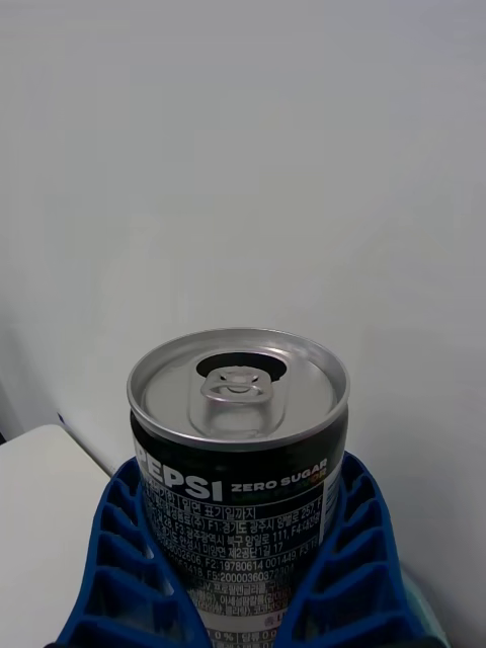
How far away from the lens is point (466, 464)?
17.0 cm

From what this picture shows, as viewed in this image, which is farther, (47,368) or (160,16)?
(47,368)

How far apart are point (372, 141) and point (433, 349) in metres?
0.087

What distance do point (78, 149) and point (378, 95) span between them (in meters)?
0.271

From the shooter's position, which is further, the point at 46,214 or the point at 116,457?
the point at 116,457

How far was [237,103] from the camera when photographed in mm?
194

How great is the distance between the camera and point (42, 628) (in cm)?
41.2

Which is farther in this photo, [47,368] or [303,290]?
[47,368]

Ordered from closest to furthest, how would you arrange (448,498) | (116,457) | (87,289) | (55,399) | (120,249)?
(448,498) < (120,249) < (87,289) < (116,457) < (55,399)

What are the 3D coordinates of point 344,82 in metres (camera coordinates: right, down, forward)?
(0.041, -0.095, 0.152)

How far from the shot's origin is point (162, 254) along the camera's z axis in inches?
11.47

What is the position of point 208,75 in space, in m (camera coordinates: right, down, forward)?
(-0.016, -0.128, 0.201)

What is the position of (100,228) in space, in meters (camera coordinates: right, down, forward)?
(-0.123, -0.088, 0.352)

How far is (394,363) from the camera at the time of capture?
180 mm

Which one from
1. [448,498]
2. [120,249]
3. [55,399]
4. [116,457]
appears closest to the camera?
[448,498]

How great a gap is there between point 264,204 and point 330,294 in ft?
0.188

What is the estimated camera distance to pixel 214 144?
214 mm

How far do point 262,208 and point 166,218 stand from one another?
0.301 ft

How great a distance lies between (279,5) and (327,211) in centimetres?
8.4

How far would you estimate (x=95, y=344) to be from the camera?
463mm

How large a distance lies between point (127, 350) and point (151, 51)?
26.2cm

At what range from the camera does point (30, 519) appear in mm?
538

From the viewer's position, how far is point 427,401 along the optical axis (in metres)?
0.173
